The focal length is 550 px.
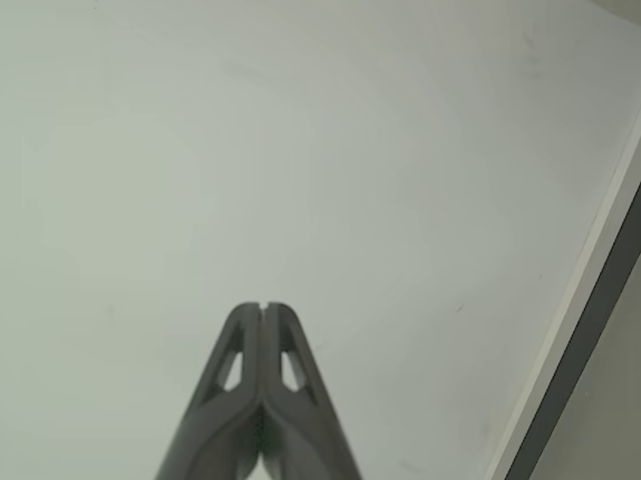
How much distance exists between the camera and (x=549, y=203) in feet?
2.039

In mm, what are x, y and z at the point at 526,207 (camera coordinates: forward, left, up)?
(620, -223, 34)

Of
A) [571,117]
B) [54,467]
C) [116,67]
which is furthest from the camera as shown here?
[54,467]

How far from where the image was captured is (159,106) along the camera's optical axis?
0.519m

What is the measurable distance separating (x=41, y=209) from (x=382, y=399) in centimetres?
47.2

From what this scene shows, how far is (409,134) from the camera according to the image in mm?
566

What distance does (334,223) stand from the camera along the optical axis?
594 mm

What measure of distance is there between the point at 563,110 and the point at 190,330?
46.5 cm

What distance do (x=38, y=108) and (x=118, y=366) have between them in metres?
0.310

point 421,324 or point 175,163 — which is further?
point 421,324

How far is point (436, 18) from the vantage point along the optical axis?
0.525m

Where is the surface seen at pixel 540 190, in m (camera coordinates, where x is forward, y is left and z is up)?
(0.614, -0.235, 0.052)

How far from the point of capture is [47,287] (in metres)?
0.578

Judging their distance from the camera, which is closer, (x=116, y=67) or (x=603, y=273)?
(x=116, y=67)

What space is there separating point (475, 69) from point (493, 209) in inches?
5.97

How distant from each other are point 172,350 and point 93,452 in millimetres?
207

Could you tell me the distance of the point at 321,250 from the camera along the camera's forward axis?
605mm

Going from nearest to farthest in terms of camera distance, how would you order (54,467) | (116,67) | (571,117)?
(116,67) → (571,117) → (54,467)

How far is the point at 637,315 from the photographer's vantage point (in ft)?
2.236

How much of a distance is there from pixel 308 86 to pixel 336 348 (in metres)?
0.309

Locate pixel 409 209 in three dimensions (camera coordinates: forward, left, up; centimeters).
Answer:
(60.0, -9.3, 3.1)

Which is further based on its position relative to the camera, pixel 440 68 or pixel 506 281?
pixel 506 281

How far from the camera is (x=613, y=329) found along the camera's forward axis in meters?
0.705
